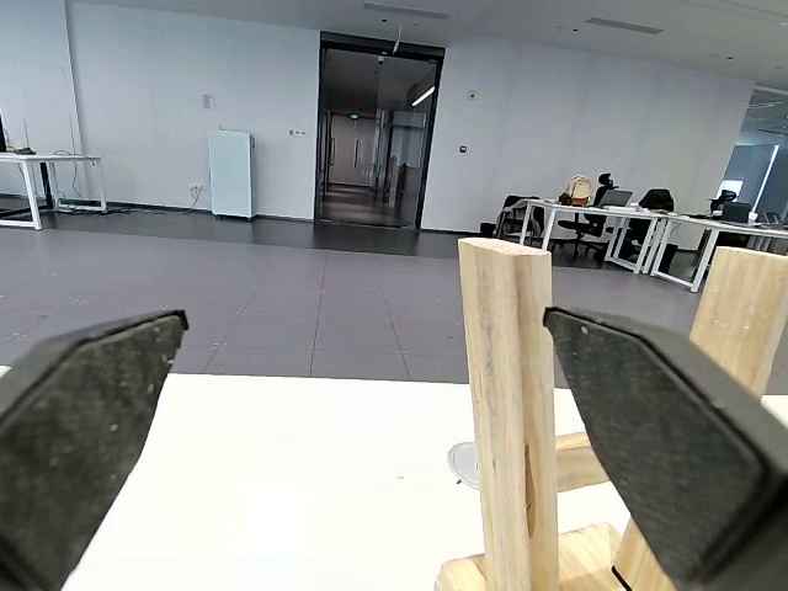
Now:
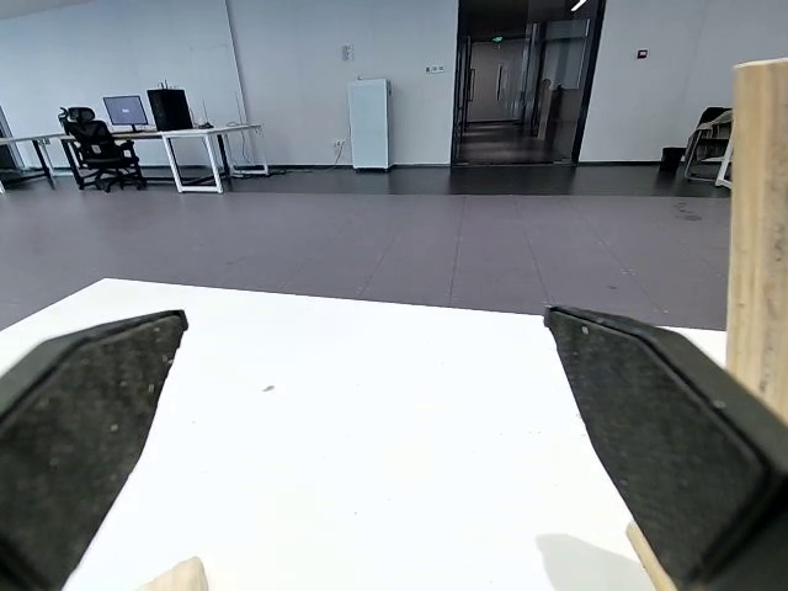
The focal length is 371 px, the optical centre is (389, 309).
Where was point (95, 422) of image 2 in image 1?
on the gripper
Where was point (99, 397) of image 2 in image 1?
on the gripper
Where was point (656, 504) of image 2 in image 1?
on the gripper
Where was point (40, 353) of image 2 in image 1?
on the gripper
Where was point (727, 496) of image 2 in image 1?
on the gripper
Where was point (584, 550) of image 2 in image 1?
out of view
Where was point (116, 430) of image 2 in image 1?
on the gripper
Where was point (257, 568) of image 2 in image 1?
out of view
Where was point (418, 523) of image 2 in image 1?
out of view
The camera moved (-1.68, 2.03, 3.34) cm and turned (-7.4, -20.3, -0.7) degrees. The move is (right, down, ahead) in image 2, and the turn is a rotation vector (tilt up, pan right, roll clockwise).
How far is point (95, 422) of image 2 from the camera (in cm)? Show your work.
In image 1: it moves with the camera, so can't triangulate
Depth by eye: about 6.8 cm
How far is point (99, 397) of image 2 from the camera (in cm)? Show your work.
In image 1: it moves with the camera, so can't triangulate
Depth by eye: about 6.9 cm
